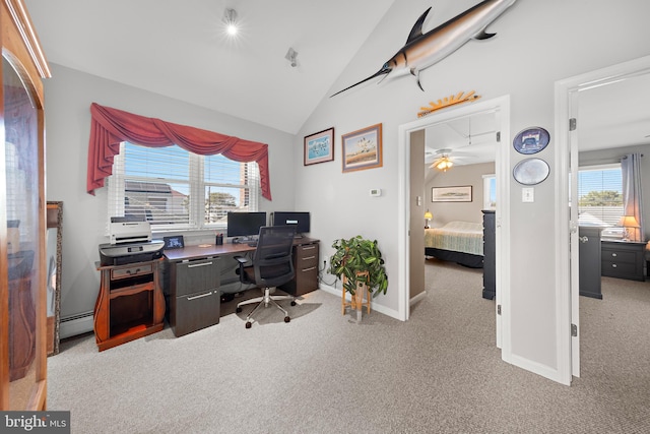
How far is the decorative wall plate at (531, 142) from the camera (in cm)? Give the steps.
Edges: (512, 141), (550, 141)
Real size ≈ 28.2 cm
Size in the image = 550 − 512 = 38 px
Focal length ≈ 230 px
Distance = focal length × real size ÷ size in the image = 230 × 28.2 ÷ 38 = 170.7 cm
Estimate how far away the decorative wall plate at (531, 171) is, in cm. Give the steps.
Edges: (512, 171), (550, 171)
Real size ≈ 28.5 cm
Size in the image = 550 − 512 = 38 px
Distance = focal length × real size ÷ size in the image = 230 × 28.5 ÷ 38 = 172.5 cm
